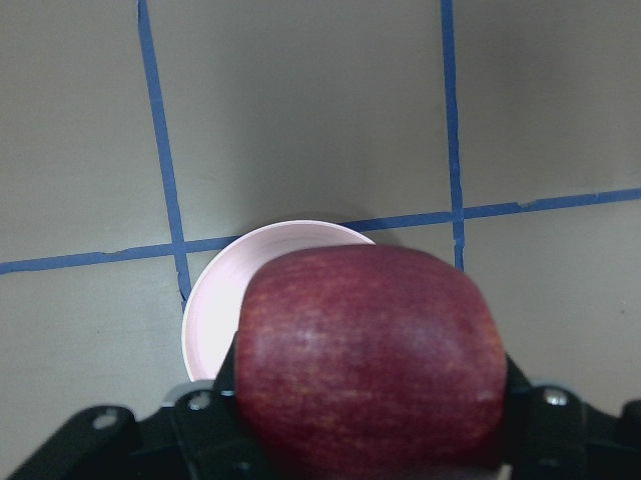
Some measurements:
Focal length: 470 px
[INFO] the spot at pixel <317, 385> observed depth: 10.7 centimeters
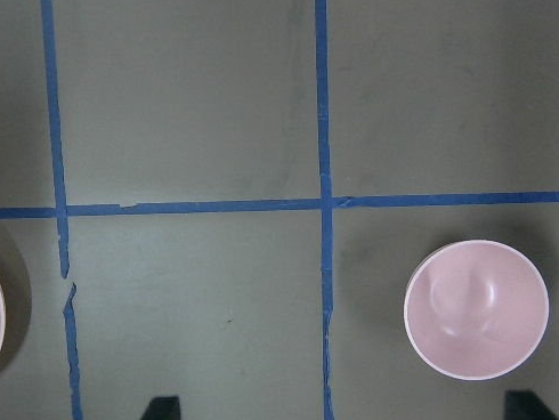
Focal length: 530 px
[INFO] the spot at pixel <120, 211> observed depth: 48.9 centimeters
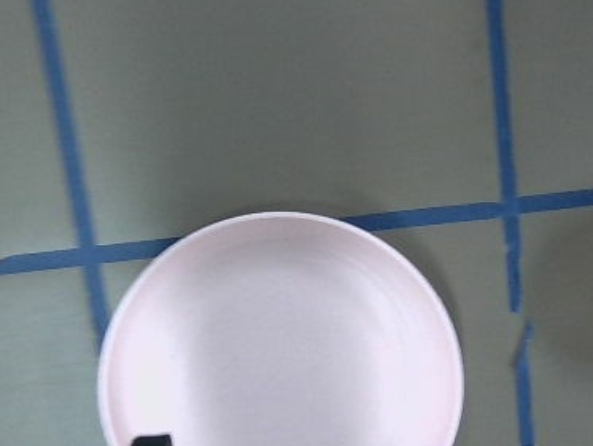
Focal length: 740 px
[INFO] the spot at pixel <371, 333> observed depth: 42.7 centimeters
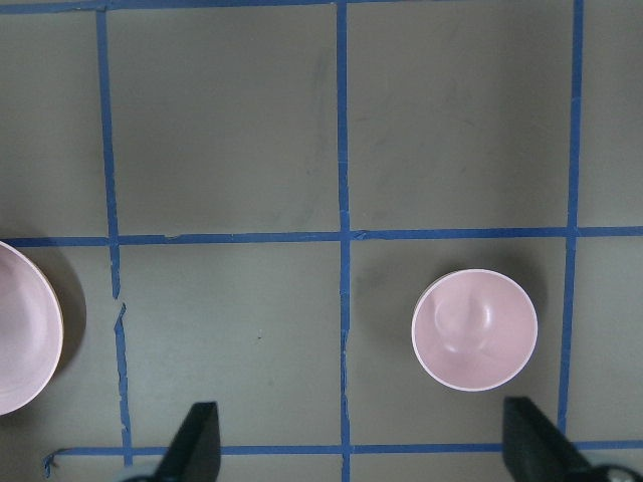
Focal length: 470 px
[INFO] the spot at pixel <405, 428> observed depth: 51.2 centimeters
